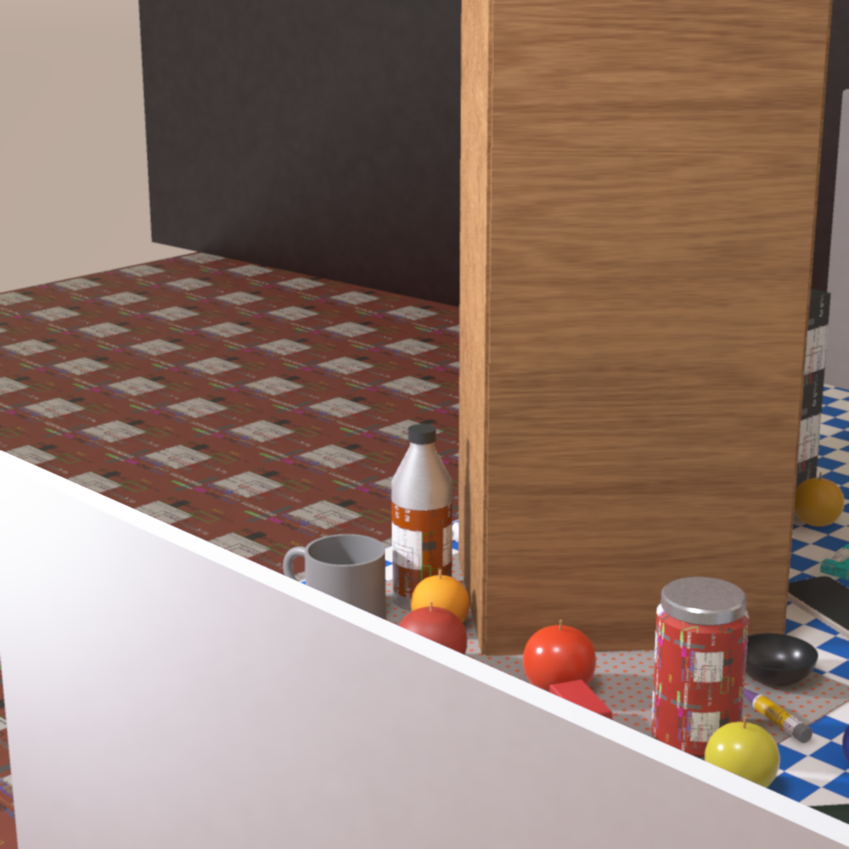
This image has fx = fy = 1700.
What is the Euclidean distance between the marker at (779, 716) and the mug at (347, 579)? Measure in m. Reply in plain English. The distance is about 0.46 m.
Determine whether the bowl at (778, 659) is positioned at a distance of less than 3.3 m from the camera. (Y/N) Y
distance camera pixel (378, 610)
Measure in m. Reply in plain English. Around 1.79 m.
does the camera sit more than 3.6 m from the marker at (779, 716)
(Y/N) N
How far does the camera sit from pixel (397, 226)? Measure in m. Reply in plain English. Close to 6.23 m.
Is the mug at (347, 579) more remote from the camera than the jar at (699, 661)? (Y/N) Y
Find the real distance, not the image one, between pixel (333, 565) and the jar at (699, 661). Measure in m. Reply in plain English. Approximately 0.42 m.
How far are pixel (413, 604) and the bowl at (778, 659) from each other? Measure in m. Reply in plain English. Somewhere around 0.38 m.
